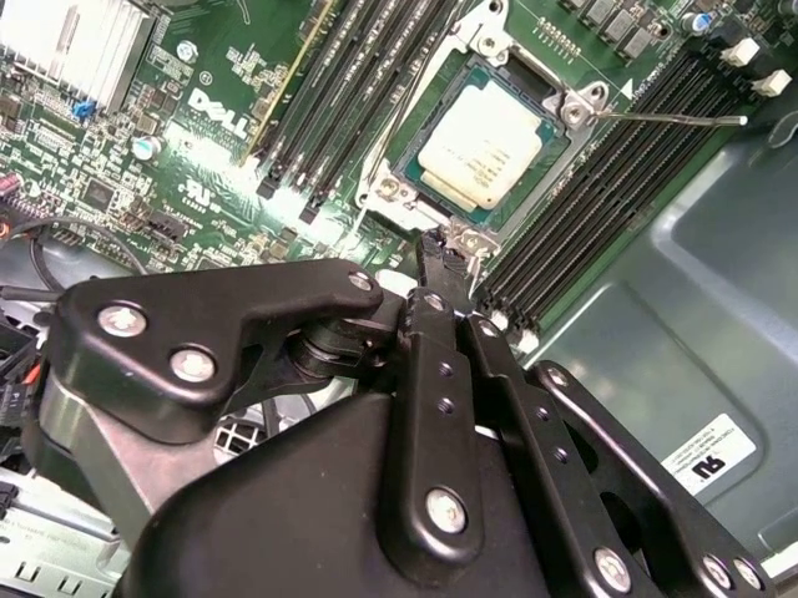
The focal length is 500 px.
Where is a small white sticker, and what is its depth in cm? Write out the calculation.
Pixel: (721, 445)
Edges: (693, 436), (724, 474)
Size in the image = sqrt((724 - 693)^2 + (474 - 436)^2) = 49 px
True size ≈ 1.5 cm
Distance = focal length * true size / size in the image = 500 * 1.5 / 49 = 15.3 cm
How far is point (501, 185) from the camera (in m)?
0.217
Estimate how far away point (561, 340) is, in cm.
25.4
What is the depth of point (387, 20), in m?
0.192
